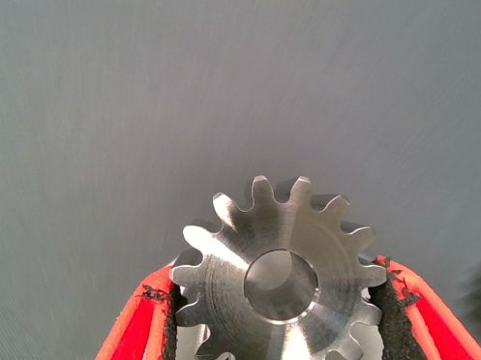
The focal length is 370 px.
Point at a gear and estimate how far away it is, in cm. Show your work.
Pixel: (275, 324)
Edge pixels: (176, 316), (358, 258)
Apparent span = √((358 - 176)² + (316 - 258)²) = 191 px
Physical span ≈ 4.2 cm
Distance from the camera = focal length × physical span / apparent span = 370 × 4.2 / 191 = 8.1 cm
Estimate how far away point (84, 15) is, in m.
0.170
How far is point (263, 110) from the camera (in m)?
0.180
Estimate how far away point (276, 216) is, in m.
0.082
